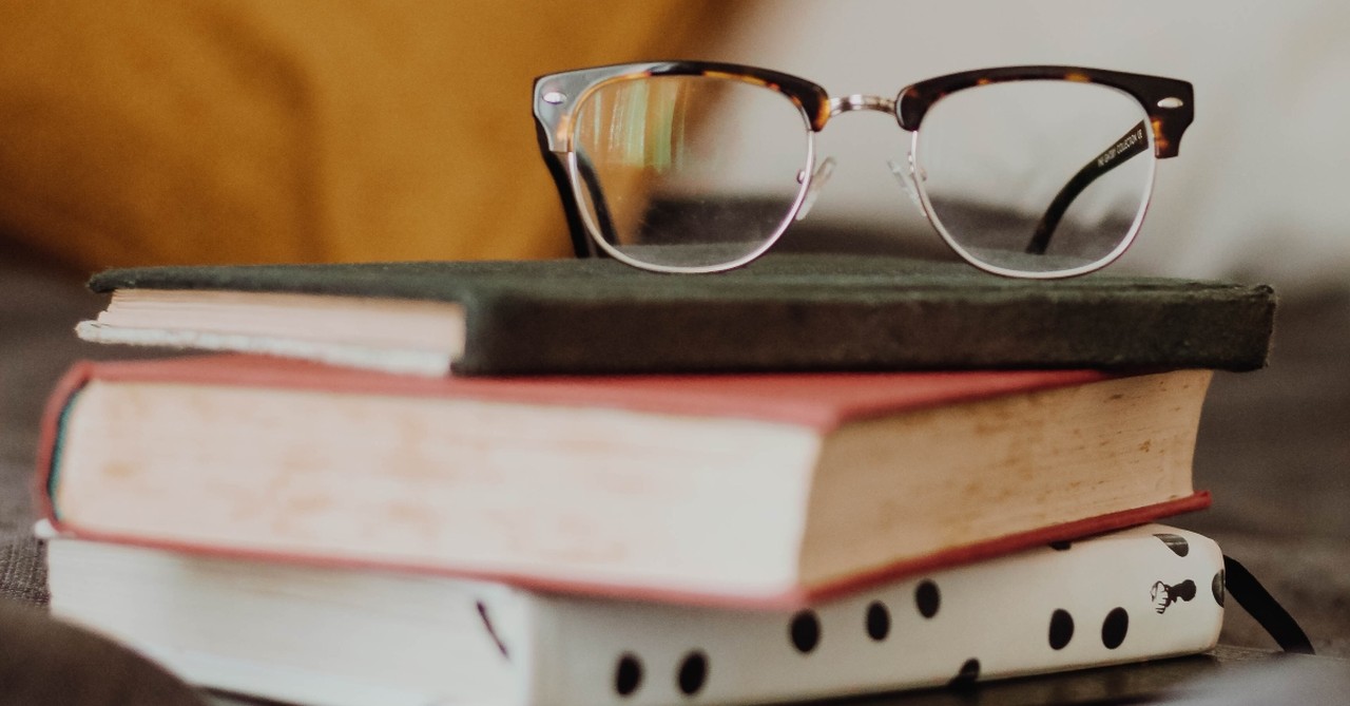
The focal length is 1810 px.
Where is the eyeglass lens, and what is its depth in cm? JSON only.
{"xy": [1036, 173], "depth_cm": 45.4}
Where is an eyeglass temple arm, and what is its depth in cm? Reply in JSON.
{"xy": [1084, 182], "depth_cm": 42.8}
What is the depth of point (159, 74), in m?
0.479
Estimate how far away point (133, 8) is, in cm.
47.5
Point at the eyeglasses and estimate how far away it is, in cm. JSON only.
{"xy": [767, 170], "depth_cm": 42.2}
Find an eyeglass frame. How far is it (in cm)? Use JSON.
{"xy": [820, 110], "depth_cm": 39.9}
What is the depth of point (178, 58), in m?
0.481
